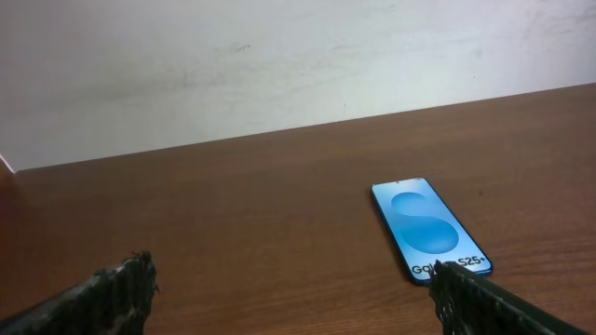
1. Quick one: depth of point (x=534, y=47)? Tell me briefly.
22.9 inches, roughly.
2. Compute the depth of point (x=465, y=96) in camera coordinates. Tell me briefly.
About 24.5 inches.
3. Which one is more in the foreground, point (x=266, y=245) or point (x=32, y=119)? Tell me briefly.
Point (x=266, y=245).
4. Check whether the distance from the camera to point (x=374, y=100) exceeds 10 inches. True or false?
true
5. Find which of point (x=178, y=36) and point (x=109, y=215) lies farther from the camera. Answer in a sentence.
Point (x=178, y=36) is the farther one.
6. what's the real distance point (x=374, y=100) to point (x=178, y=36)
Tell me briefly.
Approximately 15.3 inches.
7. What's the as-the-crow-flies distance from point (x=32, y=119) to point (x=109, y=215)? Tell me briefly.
12.8 inches or so.
